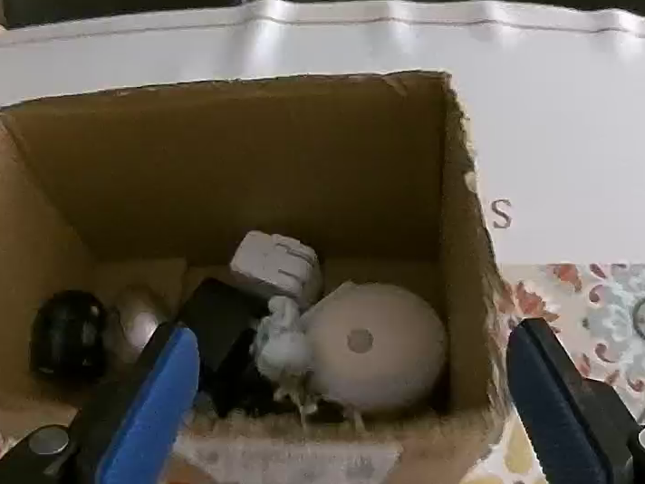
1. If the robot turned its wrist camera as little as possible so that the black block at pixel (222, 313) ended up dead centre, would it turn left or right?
left
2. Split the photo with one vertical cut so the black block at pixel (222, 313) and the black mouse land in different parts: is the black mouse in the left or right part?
left
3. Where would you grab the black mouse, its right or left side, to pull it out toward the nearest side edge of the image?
left
